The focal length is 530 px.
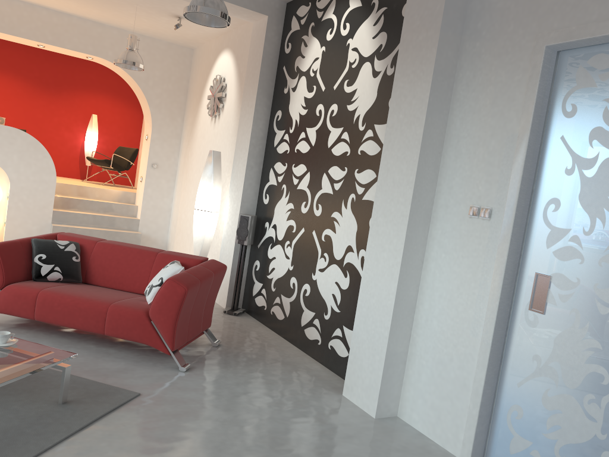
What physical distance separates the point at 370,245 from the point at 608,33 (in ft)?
6.35

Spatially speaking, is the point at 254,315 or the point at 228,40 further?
the point at 228,40

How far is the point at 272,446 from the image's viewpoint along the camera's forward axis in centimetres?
301

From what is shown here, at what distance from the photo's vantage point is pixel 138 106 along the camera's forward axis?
1127 centimetres

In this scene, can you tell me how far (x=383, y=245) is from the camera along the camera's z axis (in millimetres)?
3719

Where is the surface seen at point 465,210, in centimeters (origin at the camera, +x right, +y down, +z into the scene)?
(103, -11, 336)

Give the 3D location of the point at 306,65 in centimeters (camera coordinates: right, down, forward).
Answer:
(2, -165, 535)

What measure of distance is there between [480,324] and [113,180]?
31.7 feet

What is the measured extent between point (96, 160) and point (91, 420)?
7.83m

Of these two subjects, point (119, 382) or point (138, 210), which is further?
point (138, 210)

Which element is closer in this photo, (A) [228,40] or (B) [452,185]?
(B) [452,185]

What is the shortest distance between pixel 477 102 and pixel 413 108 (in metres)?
0.43

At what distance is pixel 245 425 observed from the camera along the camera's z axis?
3213 mm

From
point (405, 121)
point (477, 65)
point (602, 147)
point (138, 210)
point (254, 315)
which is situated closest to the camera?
point (602, 147)

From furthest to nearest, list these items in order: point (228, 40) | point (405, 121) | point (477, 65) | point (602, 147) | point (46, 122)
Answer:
1. point (46, 122)
2. point (228, 40)
3. point (405, 121)
4. point (477, 65)
5. point (602, 147)

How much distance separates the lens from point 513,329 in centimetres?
308

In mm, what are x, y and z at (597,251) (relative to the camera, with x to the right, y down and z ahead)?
(1502, 117, 2700)

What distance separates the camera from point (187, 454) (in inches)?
110

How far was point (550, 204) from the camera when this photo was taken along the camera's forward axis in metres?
2.96

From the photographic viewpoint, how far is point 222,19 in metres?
4.38

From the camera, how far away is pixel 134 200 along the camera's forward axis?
906 cm

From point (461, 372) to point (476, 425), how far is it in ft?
1.04

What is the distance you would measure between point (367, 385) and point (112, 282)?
2.40m
